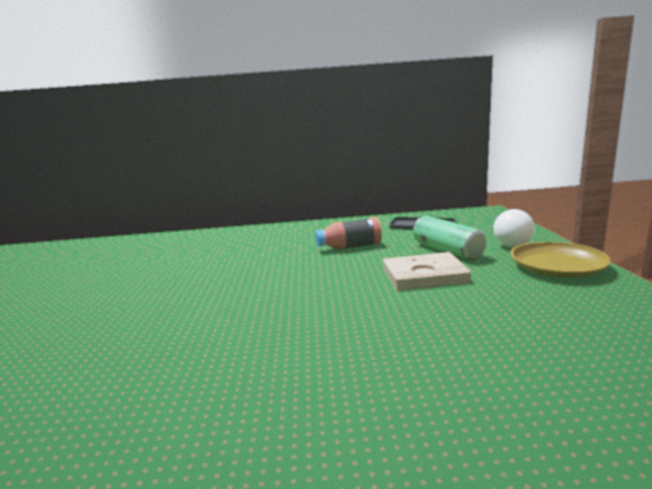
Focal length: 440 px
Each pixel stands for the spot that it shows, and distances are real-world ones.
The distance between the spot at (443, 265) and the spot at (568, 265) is 19 centimetres.
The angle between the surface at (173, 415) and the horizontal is 0°.
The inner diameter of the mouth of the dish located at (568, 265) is 13 centimetres.
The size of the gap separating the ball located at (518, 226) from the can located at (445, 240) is 4 centimetres.
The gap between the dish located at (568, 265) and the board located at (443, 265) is 8 centimetres.
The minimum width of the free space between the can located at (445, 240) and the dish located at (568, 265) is 4 centimetres.
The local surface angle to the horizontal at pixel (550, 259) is 1°.
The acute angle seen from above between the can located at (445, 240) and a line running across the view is 60°.
